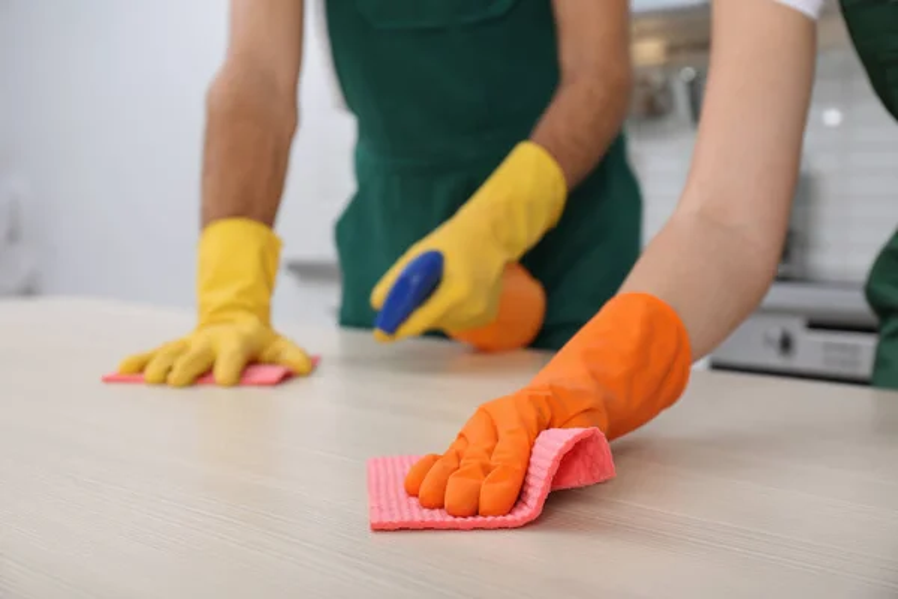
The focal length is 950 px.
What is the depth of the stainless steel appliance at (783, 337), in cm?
219.3
